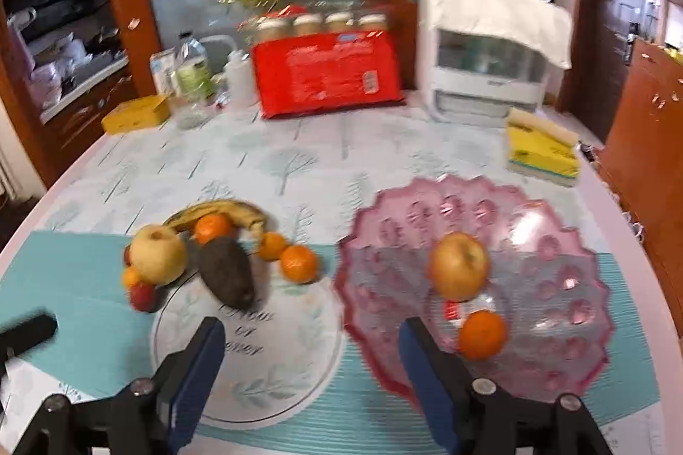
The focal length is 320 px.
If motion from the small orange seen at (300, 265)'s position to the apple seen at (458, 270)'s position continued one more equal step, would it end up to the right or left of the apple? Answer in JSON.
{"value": "right"}
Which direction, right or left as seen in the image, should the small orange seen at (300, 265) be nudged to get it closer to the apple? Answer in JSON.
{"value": "right"}
